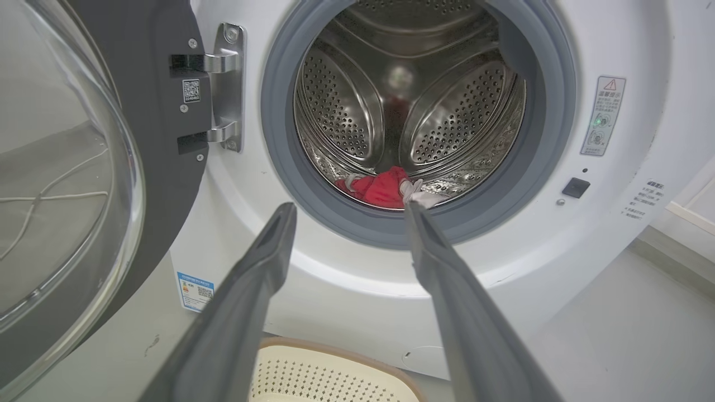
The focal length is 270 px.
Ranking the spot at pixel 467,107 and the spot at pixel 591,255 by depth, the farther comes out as the spot at pixel 467,107.
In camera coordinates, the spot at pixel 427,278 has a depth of 0.082 m.
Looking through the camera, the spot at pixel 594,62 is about 0.249 m away.
